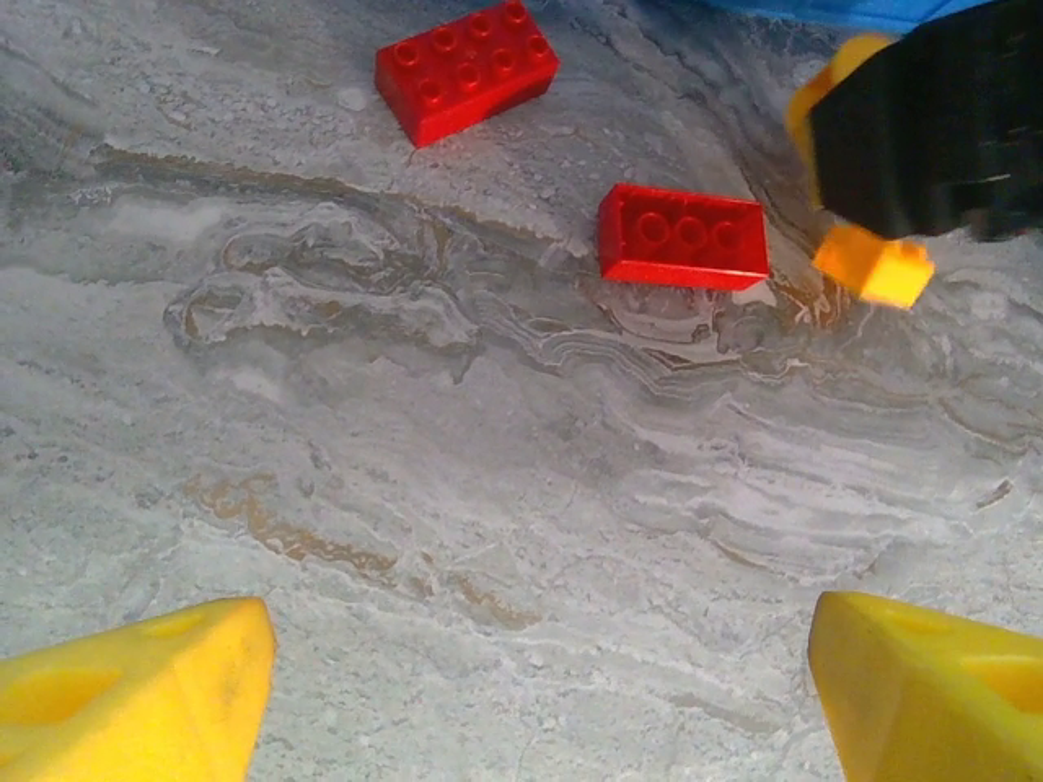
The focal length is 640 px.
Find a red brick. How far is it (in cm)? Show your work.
Position in the image: (470, 70)
Edges: (389, 105), (541, 34)
Size in pixels = √((541 - 389)² + (105 - 34)²) = 168 px
Physical size ≈ 6.4 cm
Depth = focal length · physical size / size in pixels = 640 · 6.4 / 168 = 24.4 cm
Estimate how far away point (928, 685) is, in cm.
6.6
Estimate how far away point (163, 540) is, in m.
0.20
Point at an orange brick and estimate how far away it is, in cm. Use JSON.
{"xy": [875, 267], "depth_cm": 24.8}
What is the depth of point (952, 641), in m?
0.07
